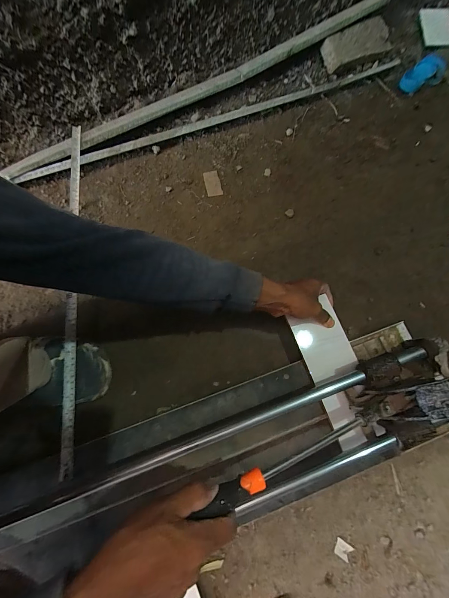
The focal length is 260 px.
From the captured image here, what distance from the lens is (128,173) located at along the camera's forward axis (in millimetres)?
642

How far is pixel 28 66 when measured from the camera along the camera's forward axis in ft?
1.66

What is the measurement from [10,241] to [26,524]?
0.46 meters

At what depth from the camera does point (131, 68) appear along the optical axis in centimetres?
59.1

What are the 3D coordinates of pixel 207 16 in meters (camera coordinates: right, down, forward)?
(-0.035, -0.606, 0.568)

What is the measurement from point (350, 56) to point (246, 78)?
0.30m

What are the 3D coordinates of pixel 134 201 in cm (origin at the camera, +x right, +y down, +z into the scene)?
(-21.0, -22.6, 61.4)

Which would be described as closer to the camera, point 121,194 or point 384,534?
point 384,534

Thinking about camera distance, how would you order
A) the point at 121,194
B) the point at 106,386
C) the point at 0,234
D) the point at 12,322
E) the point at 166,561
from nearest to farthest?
the point at 0,234 < the point at 166,561 < the point at 106,386 < the point at 12,322 < the point at 121,194

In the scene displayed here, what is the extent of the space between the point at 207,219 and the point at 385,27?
0.76m

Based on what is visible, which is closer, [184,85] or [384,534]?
[384,534]

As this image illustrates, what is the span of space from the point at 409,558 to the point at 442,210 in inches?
27.43

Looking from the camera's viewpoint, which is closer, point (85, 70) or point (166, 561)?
point (166, 561)

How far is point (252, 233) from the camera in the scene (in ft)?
1.96

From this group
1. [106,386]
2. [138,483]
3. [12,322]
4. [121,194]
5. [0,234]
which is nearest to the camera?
[0,234]

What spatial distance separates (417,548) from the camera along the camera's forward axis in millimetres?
442

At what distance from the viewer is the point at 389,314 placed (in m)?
0.56

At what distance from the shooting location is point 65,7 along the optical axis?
46.1 centimetres

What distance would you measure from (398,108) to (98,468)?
3.528 ft

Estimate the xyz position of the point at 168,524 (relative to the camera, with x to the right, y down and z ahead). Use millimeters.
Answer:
(-52, 207, 243)

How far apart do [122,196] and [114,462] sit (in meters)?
0.54

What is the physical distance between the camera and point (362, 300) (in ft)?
1.84

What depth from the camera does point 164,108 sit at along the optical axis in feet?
2.06
